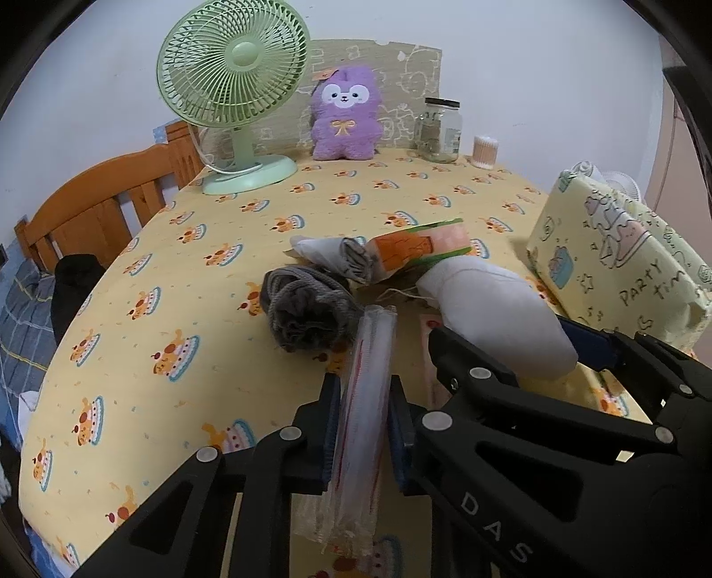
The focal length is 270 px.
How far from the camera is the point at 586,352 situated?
0.099 meters

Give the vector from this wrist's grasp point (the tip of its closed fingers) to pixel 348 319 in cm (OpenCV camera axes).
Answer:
(-0.5, -3.0, 0.8)

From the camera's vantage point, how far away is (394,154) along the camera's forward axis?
509 millimetres

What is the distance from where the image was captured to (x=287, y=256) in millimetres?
226

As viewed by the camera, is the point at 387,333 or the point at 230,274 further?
the point at 230,274

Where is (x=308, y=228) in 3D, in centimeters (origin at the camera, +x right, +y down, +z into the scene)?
(-5.1, -8.3, 26.2)

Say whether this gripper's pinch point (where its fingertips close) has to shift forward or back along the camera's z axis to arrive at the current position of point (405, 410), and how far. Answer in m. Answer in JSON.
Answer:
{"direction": "back", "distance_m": 0.044}

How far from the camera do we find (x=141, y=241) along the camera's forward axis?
266 mm

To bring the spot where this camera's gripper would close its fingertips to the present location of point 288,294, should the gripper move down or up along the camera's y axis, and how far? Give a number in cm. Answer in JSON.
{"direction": "up", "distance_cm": 4.3}

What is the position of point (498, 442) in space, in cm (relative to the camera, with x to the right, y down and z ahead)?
(3.2, 3.0, 5.2)

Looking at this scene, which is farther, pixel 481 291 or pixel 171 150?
pixel 171 150

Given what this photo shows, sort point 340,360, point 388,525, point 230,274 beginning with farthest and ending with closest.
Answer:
point 230,274 > point 340,360 > point 388,525

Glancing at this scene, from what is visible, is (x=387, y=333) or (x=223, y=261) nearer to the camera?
(x=387, y=333)

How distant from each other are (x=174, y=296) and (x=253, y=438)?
146 millimetres

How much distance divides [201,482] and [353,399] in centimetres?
6.0

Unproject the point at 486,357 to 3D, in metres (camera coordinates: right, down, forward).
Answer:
(0.044, 0.016, 0.088)

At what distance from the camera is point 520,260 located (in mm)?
228

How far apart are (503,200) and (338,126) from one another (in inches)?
12.46

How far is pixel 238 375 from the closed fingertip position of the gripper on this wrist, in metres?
0.070

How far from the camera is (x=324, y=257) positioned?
0.151m

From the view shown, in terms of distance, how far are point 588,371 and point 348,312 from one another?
171mm

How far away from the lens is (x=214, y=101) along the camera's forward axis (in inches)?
8.99

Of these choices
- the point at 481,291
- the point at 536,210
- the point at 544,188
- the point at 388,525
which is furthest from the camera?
the point at 544,188

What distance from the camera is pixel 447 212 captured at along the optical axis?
29.6 cm

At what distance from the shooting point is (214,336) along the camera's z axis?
162 millimetres

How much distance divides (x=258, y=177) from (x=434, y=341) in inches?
15.14

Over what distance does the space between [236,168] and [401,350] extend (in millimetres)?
412
